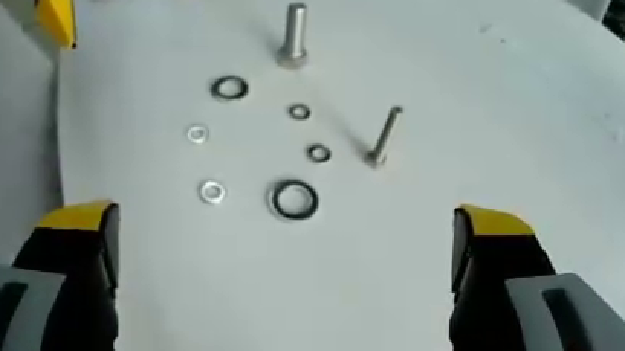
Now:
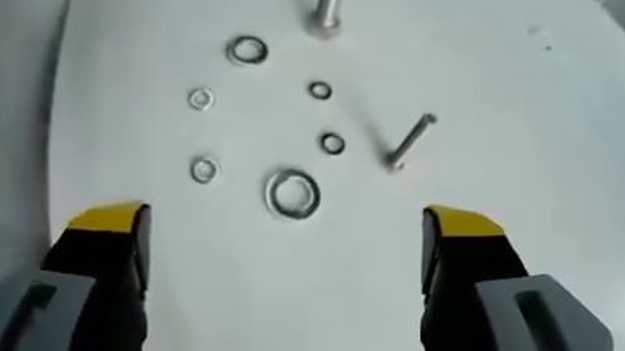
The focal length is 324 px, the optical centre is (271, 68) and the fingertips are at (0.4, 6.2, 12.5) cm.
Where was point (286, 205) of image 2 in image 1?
[289, 209]
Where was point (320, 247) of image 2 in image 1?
[324, 243]
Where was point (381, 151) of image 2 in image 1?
[363, 151]
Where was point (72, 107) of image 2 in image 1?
[79, 154]
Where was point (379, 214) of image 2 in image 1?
[372, 203]
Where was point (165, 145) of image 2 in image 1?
[172, 177]
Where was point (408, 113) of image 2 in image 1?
[381, 117]
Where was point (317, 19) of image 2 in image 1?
[286, 52]
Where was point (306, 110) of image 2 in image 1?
[290, 130]
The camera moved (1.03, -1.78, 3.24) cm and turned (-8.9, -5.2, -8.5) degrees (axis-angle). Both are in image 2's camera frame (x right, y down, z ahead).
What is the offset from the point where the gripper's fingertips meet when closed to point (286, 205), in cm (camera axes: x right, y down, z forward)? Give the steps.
Same point in image 1: (289, 209)
Lens distortion: small
With the camera's turn undone = (289, 209) rotated by (8.9, 5.2, 8.5) degrees = (300, 156)
Disparity in y = 156 - 205 = -49 px
Pixels from centre = 156 - 68 = 88 px
Depth = (focal length × move down - pixels from centre × move ahead) / disparity = (324 × (-1.78) - 88 × 3.24) / (-49) = (-576.72 - 285.12) / (-49) = -861.84 / (-49) = 17.6 cm
Right of the camera ≈ 0.9 cm
Down from the camera ≈ 8.0 cm
Offset = (right, down, depth) - fingertips = (0.9, 8.0, 17.6) - (0.4, 6.2, 12.5) = (0.5, 1.8, 5.1) cm
Between the fingers? no
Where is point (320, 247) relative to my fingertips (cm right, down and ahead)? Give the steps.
Same point in image 1: (324, 243)
Lens distortion: significant, but it mostly cancels in the depth
With the camera's turn undone = (324, 243) rotated by (8.9, 5.2, 8.5) degrees = (328, 192)
Disparity in y = 192 - 247 = -55 px
Pixels from centre = 192 - 68 = 124 px
Depth = (focal length × move down - pixels from centre × move ahead) / disparity = (324 × (-1.78) - 124 × 3.24) / (-55) = (-576.72 - 401.76) / (-55) = -978.48 / (-55) = 17.8 cm
Right of the camera ≈ 3.0 cm
Down from the camera ≈ 11.2 cm
Offset = (right, down, depth) - fingertips = (3.0, 11.2, 17.8) - (0.4, 6.2, 12.5) = (2.6, 5.0, 5.3) cm
Between the fingers? no
